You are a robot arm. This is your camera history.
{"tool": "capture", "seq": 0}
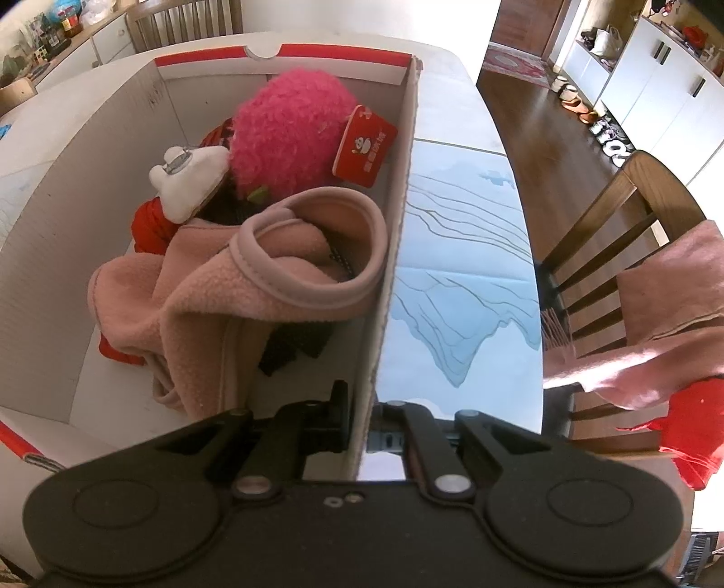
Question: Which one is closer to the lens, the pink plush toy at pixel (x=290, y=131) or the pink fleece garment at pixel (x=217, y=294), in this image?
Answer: pink fleece garment

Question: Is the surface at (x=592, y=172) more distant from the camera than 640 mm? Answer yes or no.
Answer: Yes.

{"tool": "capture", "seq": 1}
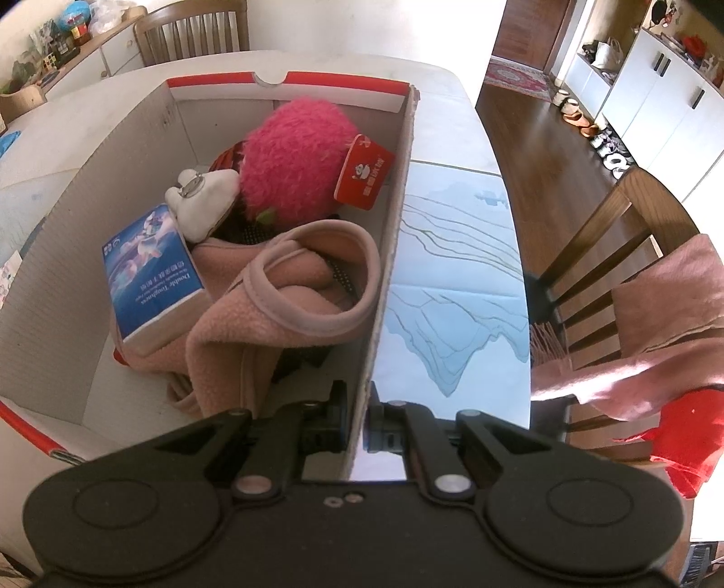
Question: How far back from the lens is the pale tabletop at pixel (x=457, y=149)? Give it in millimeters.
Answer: 332

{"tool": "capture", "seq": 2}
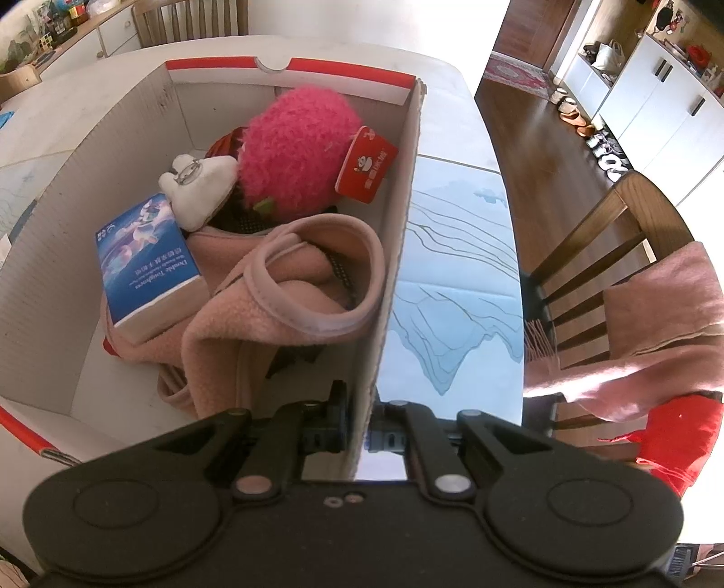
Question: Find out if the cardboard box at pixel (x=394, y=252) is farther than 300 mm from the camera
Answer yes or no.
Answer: No.

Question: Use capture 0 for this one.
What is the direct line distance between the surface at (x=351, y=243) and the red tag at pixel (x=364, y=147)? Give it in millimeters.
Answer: 80

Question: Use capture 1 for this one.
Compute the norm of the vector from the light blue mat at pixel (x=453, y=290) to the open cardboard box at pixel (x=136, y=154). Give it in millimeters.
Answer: 279

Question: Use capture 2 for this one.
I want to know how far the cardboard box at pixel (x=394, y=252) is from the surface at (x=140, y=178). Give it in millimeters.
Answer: 230

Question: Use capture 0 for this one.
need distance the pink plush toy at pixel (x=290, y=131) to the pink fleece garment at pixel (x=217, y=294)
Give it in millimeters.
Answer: 106

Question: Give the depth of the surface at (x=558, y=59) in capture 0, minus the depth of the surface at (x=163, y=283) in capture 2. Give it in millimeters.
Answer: 1694

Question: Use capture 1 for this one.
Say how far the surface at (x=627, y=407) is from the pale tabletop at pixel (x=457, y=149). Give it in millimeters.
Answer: 425

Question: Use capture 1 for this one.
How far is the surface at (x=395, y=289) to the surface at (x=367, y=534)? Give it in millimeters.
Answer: 217

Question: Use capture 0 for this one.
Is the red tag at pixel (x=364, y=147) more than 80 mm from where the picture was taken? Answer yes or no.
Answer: Yes.

